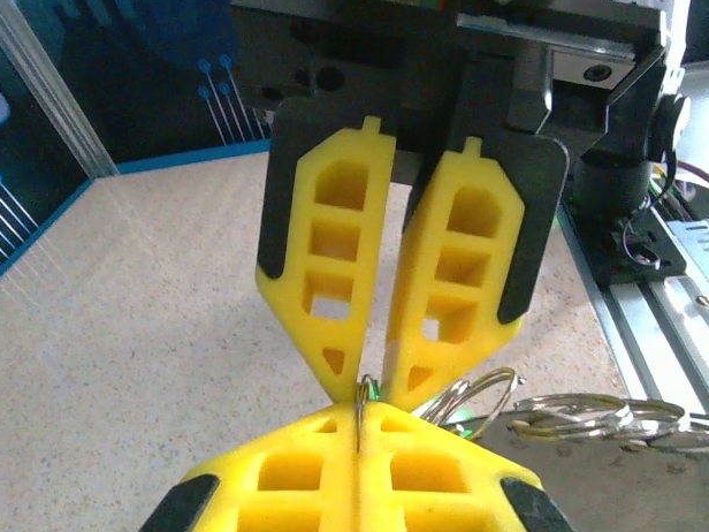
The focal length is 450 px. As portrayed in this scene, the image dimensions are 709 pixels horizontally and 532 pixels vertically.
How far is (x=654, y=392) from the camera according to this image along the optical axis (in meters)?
0.30

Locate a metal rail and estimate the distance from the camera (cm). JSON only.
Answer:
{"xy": [675, 312], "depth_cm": 34.1}

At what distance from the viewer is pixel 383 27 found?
92 millimetres

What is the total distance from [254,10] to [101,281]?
534 mm

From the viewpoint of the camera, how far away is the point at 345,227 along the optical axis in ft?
0.31

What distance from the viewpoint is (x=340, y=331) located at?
0.316 ft

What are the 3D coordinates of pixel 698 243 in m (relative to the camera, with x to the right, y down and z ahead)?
(0.297, -0.019, 0.384)

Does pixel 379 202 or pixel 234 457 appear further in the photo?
pixel 379 202

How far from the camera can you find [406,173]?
0.14 m

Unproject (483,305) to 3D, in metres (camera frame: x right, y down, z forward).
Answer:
(0.027, 0.008, 0.095)

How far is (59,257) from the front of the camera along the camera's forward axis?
605 mm

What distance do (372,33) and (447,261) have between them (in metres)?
0.05

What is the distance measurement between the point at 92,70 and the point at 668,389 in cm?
86.1

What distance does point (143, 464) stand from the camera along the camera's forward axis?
33.9 cm

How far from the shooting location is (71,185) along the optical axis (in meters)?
0.78

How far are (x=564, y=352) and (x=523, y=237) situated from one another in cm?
27.9

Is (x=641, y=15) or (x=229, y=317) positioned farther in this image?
(x=229, y=317)

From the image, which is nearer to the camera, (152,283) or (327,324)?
(327,324)
